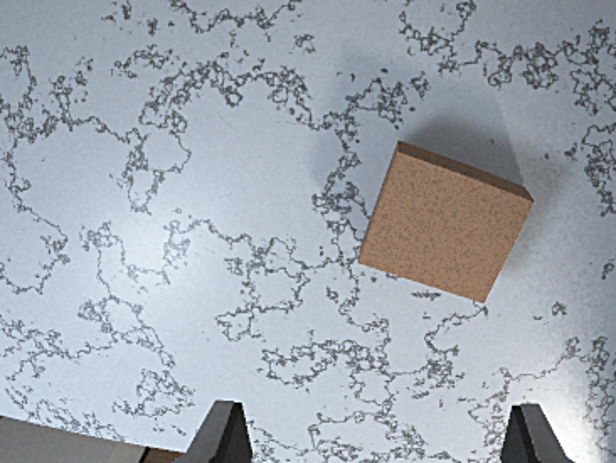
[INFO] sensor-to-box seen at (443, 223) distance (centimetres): 30.6
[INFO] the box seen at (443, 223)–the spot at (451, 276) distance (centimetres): 3.9
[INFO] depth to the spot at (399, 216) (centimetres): 31.0
